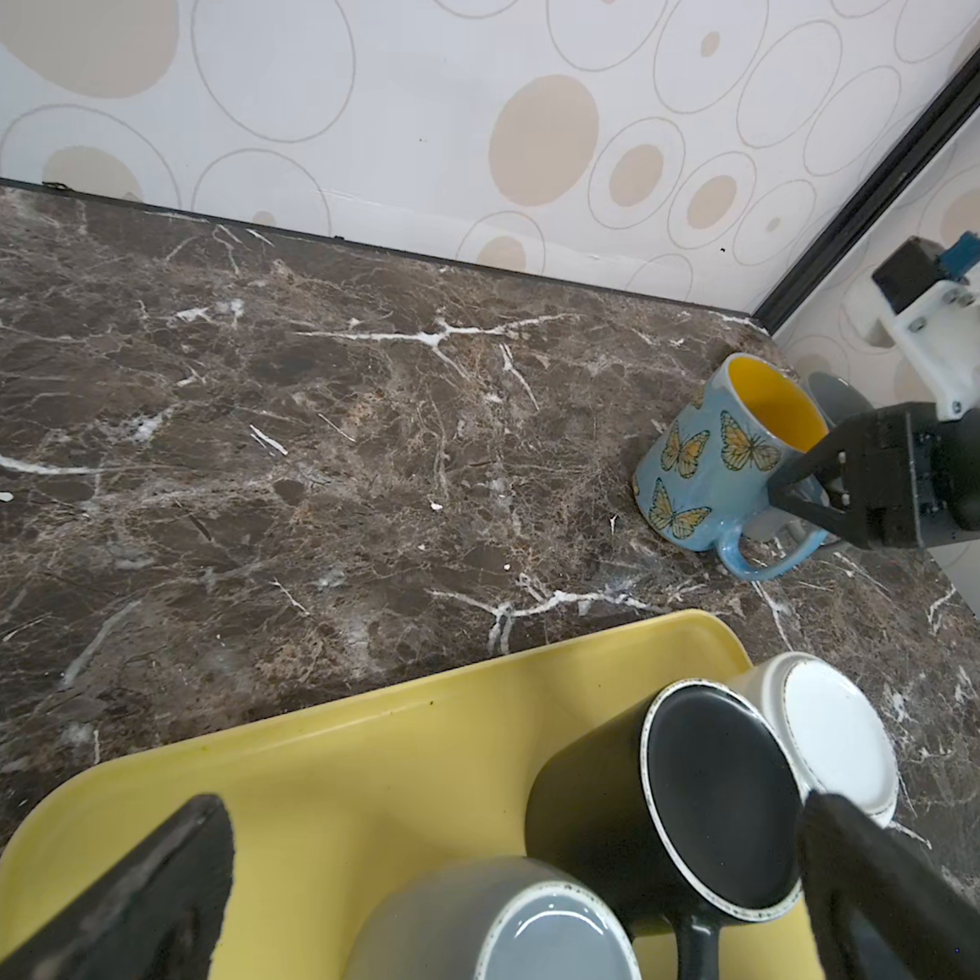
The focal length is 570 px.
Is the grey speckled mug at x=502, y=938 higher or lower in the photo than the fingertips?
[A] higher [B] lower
B
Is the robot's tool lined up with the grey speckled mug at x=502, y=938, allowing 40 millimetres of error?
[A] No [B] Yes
A
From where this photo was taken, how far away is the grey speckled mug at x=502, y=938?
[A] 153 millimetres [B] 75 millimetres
A
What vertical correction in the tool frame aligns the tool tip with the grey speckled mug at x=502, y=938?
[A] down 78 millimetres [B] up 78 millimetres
A
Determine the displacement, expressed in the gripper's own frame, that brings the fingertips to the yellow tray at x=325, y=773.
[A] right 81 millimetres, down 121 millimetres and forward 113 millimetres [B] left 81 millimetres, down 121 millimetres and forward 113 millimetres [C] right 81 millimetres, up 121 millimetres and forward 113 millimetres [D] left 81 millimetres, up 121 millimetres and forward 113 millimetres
B
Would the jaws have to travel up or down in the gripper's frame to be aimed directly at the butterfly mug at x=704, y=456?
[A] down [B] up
A
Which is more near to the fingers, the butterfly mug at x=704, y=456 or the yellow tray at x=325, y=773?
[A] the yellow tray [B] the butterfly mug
A
